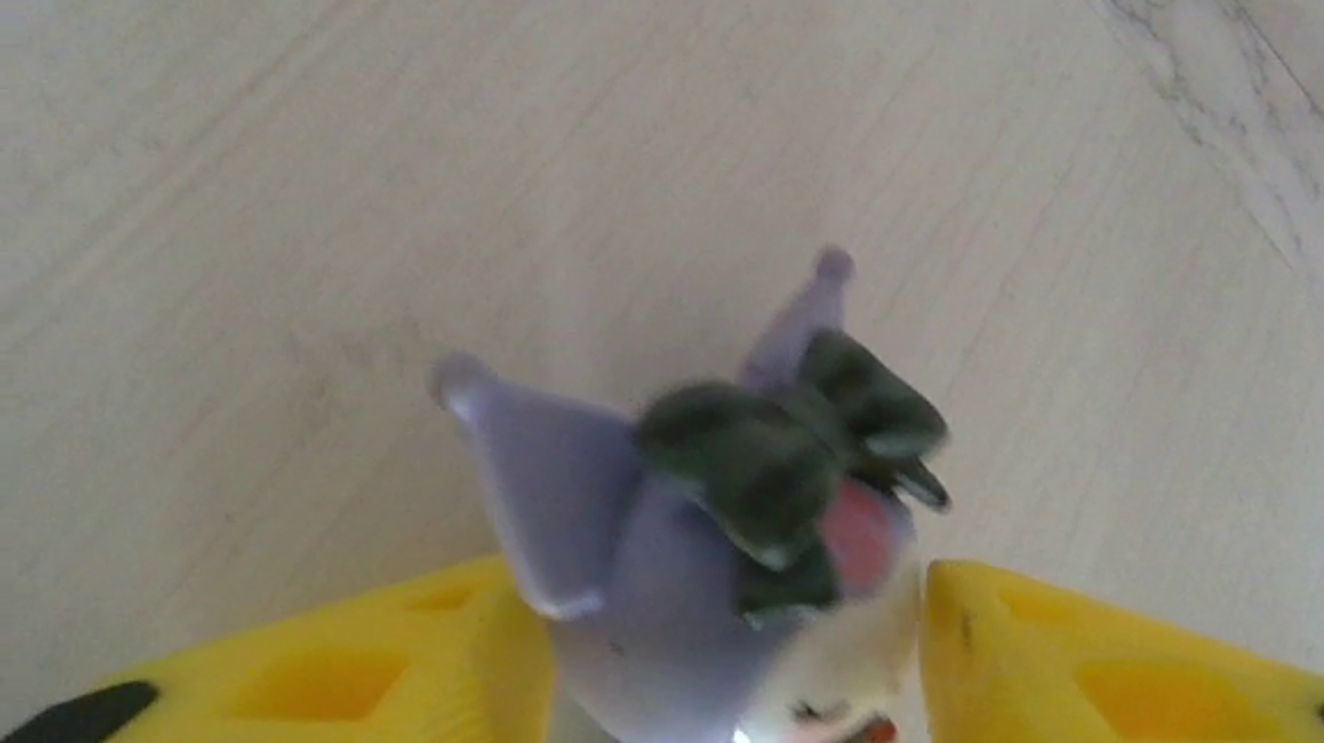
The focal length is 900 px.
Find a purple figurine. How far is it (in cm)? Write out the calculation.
Location: (712, 551)
Opposite edges: (560, 668), (908, 521)
Apparent span = sqrt((908 - 560)^2 + (668 - 521)^2) = 378 px
True span: about 3.5 cm
Depth = focal length * true span / apparent span = 900 * 3.5 / 378 = 8.3 cm
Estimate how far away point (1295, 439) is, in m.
0.165
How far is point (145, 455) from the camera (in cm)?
7.9
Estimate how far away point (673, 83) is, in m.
0.109
